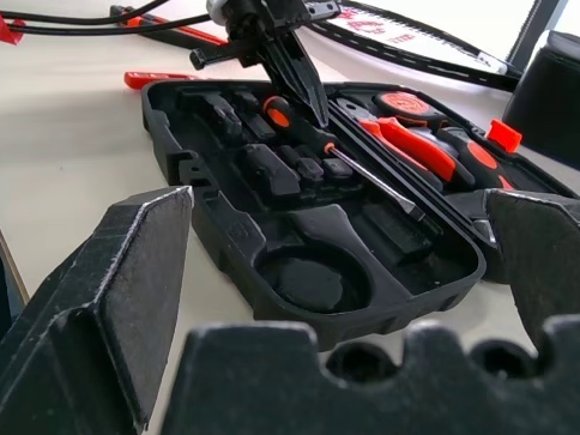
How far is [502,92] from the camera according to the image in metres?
0.586

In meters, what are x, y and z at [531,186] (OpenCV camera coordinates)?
(0.181, -0.023, 0.345)

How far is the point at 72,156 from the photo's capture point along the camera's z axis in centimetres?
28.9

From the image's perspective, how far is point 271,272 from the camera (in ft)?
0.764

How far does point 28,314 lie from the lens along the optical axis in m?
0.061

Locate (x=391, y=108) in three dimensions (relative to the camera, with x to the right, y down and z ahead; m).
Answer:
(0.086, -0.093, 0.395)

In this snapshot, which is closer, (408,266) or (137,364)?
(137,364)

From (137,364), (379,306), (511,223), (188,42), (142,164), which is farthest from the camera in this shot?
(188,42)

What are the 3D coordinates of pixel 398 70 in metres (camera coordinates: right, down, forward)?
(0.133, -0.182, 0.566)

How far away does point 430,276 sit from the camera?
0.264m

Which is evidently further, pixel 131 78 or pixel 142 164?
pixel 131 78

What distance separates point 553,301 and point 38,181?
0.859 ft

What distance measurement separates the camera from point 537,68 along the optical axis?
1.429 feet

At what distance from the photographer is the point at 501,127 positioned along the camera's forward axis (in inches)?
14.90

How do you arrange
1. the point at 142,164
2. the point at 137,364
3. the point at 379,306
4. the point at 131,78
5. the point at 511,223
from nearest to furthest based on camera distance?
the point at 137,364
the point at 511,223
the point at 379,306
the point at 142,164
the point at 131,78

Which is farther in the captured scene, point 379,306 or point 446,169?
point 446,169

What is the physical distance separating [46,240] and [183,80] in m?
0.162

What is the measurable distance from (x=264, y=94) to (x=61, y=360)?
0.332 metres

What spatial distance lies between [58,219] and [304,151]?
0.161 metres

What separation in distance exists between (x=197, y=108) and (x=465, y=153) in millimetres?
201

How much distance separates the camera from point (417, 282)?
0.846 feet

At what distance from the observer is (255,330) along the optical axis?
0.051 m

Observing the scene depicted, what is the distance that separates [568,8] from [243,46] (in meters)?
0.630
